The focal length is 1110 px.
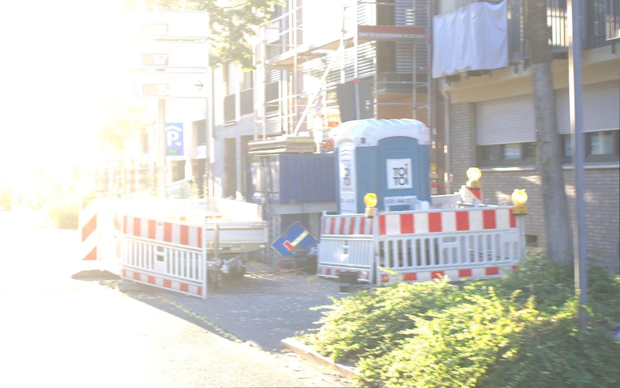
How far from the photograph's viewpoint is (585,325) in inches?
264

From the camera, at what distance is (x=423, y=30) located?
73.6 feet

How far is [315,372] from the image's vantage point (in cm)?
893

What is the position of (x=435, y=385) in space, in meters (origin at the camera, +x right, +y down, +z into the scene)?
(0.80, 1.22, 6.97)

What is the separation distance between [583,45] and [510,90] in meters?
3.58

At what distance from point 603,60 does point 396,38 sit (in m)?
6.22

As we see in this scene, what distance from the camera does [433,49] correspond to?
2334 centimetres

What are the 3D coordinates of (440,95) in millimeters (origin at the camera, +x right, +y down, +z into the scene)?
(2689, -1901, 22469)

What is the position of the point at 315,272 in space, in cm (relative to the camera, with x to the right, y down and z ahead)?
(12, 128, 1737)

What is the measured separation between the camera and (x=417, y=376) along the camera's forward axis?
25.0ft

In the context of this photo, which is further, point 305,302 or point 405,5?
point 405,5

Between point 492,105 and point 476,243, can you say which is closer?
point 476,243

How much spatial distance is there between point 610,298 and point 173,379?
338cm

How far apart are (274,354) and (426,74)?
14114 mm

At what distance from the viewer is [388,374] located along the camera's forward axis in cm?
796

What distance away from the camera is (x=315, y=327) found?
38.0ft

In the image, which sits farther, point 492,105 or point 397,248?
point 492,105

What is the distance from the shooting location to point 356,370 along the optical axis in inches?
328

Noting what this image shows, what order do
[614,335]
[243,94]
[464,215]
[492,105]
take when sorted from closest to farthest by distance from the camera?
[614,335]
[464,215]
[492,105]
[243,94]

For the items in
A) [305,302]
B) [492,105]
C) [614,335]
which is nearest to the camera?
[614,335]

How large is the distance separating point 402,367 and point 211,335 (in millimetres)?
3494

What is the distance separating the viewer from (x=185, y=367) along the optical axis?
9148mm

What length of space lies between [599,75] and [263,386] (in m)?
11.2
